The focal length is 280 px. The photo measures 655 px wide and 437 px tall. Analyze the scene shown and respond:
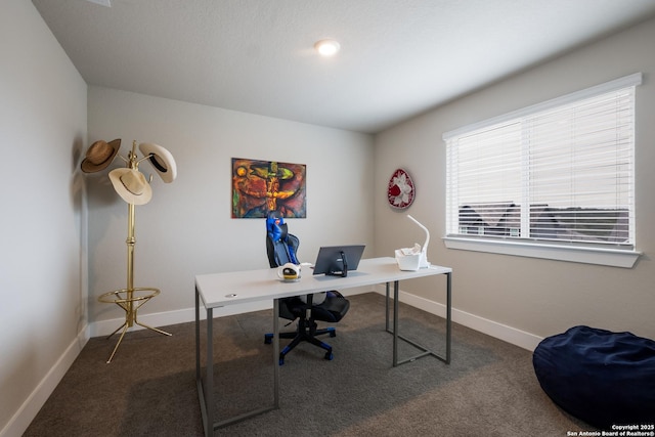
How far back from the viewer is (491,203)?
2871 millimetres

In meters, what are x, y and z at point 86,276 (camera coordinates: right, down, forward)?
(-2.36, 0.57, 2.73)

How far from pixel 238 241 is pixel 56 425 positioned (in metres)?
2.13

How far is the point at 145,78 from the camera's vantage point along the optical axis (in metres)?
2.63

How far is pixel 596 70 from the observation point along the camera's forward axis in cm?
211

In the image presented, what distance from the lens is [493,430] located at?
5.12 ft

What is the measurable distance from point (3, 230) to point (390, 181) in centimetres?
373

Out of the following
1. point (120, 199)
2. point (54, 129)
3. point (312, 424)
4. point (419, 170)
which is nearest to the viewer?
point (312, 424)

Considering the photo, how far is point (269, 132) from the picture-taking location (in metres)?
3.64

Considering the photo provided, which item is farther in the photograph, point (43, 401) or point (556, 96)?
point (556, 96)

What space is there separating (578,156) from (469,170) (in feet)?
3.11

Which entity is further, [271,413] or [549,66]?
[549,66]

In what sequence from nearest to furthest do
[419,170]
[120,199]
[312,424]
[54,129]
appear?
[312,424], [54,129], [120,199], [419,170]

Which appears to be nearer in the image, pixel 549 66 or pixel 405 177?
pixel 549 66

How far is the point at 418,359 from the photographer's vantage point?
2324 mm

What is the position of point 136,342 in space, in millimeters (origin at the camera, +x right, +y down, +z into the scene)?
(-1825, 1184, 2668)

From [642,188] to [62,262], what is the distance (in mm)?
4269

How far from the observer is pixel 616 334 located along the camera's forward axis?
1.86 m

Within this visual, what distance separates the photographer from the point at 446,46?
2.13 m

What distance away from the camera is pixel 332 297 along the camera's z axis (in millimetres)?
2549

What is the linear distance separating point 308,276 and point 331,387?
2.55ft

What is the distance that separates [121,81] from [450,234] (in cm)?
379

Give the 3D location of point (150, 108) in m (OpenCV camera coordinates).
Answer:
(-1.90, -1.18, 3.01)
